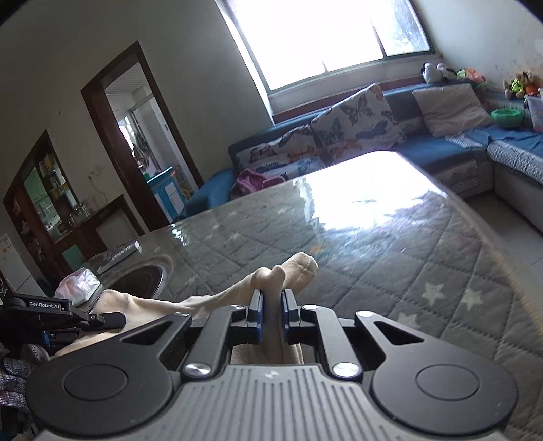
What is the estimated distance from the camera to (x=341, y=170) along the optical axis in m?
0.517

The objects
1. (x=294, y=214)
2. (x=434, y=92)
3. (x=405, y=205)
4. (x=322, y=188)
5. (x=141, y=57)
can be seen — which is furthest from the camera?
(x=141, y=57)

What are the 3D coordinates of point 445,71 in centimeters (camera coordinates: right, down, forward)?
(143.7, -135.8, 136.1)

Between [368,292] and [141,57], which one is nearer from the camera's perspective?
[368,292]

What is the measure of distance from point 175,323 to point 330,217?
0.310m

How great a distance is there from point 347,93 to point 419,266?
2263mm

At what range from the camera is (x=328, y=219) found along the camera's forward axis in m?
0.363

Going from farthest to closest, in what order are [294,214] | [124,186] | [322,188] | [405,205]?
[124,186]
[322,188]
[294,214]
[405,205]

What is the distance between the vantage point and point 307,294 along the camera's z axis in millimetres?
250

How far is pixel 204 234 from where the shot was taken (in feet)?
1.713

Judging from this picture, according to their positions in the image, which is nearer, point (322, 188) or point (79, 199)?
point (322, 188)

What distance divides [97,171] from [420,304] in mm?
2992

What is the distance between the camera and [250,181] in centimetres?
160.3

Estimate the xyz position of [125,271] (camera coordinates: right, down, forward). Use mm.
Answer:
(-360, 87, 544)

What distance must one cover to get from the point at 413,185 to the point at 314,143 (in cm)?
147.4

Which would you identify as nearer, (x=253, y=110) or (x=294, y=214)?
(x=294, y=214)

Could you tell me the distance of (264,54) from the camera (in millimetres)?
2175

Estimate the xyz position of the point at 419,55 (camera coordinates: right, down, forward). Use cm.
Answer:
(159.0, -193.8, 182.4)

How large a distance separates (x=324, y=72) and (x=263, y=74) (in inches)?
25.55

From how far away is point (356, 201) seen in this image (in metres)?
0.376

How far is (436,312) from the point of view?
163 mm

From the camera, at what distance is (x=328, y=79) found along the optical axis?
6.991 ft

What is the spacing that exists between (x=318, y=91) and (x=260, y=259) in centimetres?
241.9
